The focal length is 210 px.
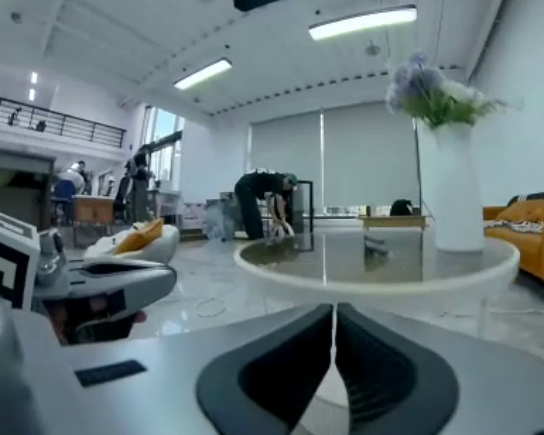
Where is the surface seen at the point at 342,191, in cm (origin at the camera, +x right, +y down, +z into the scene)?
(118.7, -44.6, 348.2)

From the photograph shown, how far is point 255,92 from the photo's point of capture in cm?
377.3

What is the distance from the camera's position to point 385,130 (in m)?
2.974

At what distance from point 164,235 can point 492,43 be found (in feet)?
13.509

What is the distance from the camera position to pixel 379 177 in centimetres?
310.1

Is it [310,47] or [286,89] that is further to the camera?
[286,89]

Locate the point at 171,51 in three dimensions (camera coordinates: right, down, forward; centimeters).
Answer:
(-161.6, -231.1, 266.0)

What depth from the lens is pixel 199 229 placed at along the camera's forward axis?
4.556 m

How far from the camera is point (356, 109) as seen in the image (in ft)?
10.529

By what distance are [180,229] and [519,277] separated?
493.4cm

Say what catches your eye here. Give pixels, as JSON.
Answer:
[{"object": "white vase", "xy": [454, 204]}]

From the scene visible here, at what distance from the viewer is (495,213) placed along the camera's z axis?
56.18 inches

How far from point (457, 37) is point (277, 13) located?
2.289m

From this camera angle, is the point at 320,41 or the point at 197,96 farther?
the point at 197,96

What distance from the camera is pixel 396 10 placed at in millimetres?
1253

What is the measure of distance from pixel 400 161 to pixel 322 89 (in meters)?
1.905

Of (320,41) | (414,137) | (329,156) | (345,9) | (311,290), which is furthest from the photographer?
(329,156)

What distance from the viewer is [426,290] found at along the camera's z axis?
16.0 cm
